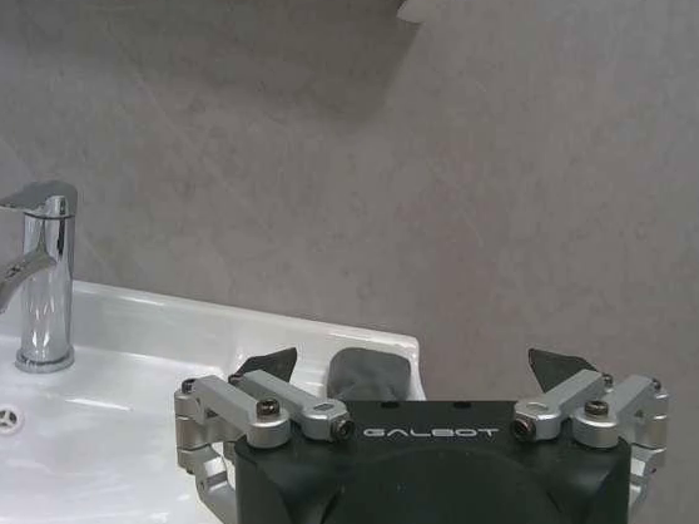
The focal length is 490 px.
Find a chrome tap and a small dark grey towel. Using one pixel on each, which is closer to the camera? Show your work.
Chrome tap: pixel (43, 270), depth ≈ 45.3 cm
Small dark grey towel: pixel (363, 374), depth ≈ 50.3 cm
Compare the depths: 45.3 < 50.3
Closer to the camera: chrome tap
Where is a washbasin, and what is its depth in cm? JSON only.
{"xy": [85, 443], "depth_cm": 45.5}
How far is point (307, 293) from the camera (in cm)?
59.5
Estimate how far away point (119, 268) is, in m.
0.552
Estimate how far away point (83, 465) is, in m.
0.449
